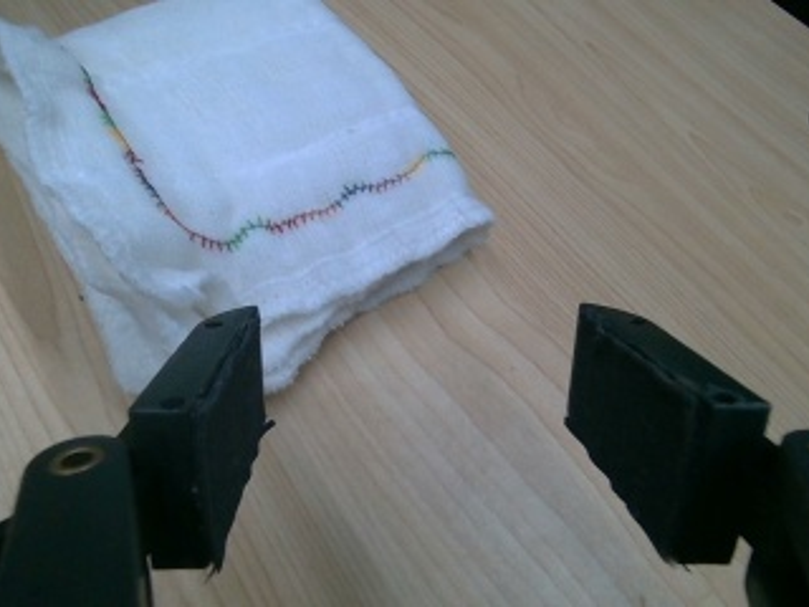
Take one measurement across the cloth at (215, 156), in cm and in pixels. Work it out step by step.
True size ≈ 12.3 cm
Edge pixels: (59, 245), (381, 63)
Size in the image = √((381 - 59)² + (245 - 63)²) = 370 px
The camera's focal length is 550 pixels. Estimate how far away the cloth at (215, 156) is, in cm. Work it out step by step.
Distance from the camera = focal length · true size / size in the image = 550 · 12.3 / 370 = 18.3 cm
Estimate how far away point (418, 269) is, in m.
0.190
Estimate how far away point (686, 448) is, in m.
0.071
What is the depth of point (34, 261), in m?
0.171
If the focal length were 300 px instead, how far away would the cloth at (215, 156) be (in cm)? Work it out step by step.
Distance from the camera = focal length · true size / size in the image = 300 · 12.3 / 370 = 10.0 cm
